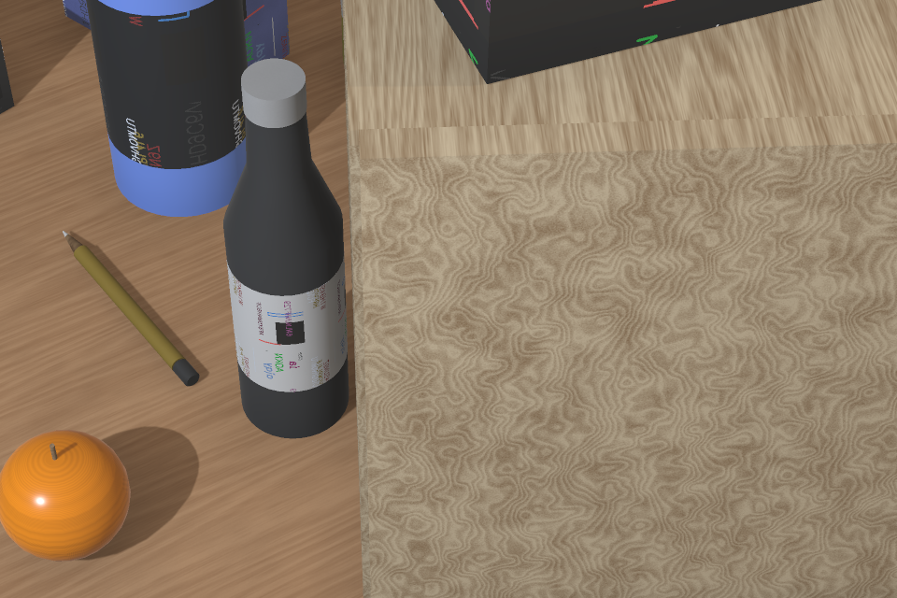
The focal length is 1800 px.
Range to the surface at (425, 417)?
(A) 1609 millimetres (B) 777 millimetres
(B) 777 millimetres
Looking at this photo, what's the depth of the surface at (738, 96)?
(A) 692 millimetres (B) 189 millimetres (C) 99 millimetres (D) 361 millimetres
(A) 692 millimetres
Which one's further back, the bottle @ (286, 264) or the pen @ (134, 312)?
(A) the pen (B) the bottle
(A) the pen
